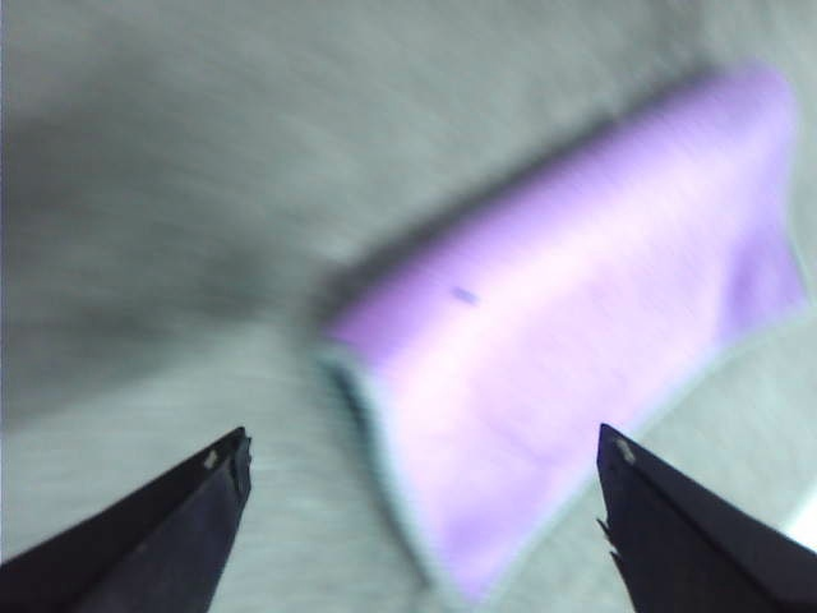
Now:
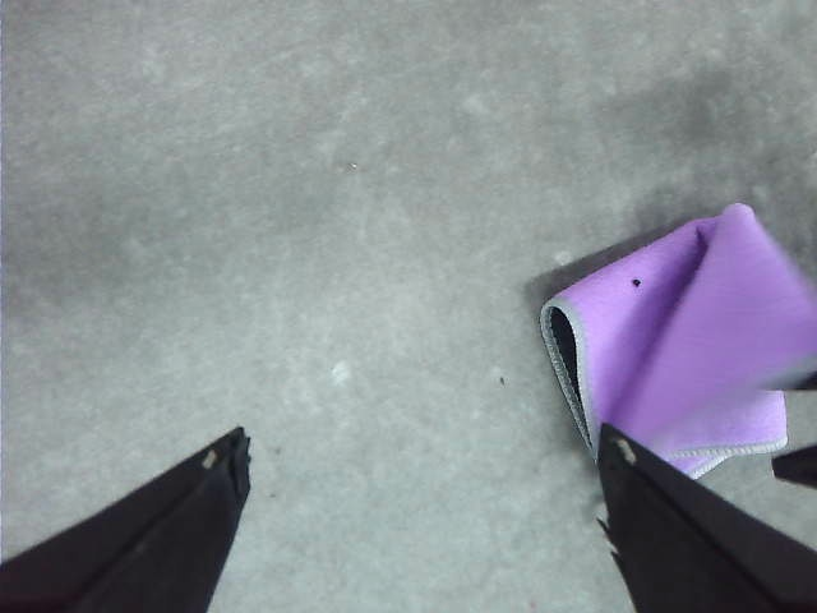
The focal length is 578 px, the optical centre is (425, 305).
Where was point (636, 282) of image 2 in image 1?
[463, 295]
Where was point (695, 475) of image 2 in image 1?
[540, 517]
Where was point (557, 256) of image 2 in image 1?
[329, 248]
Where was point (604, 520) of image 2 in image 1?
[429, 610]
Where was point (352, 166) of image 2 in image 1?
out of view
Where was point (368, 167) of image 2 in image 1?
out of view
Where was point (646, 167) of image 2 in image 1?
[463, 77]
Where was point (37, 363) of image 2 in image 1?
out of view
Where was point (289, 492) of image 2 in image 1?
out of view
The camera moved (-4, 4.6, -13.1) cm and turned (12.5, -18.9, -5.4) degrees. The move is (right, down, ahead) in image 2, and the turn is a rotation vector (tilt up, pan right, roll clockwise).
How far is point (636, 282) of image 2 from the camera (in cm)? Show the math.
Same point in image 1: (463, 295)
Lens distortion: small
Corrected for the turn = (463, 295) rotated by (-12.5, 18.9, 5.4) degrees = (665, 442)
Shift in y = 442 - 282 = 160 px
Pixels from centre = 442 - 305 = 137 px
Depth = (focal length · move down - pixels from centre · move ahead) / shift = (578 · 4.6 - 137 · (-13.1)) / 160 = (2658.8 - (-1794.7)) / 160 = 4453.5 / 160 = 27.8 cm
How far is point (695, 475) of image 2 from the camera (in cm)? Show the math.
Same point in image 1: (540, 517)
Lens distortion: small
Corrected for the turn = (540, 517) rotated by (-12.5, 18.9, 5.4) degrees = (758, 743)
Shift in y = 743 - 475 = 268 px
Pixels from centre = 743 - 305 = 438 px
Depth = (focal length · move down - pixels from centre · move ahead) / shift = (578 · 4.6 - 438 · (-13.1)) / 268 = (2658.8 - (-5737.8)) / 268 = 8396.6 / 268 = 31.3 cm
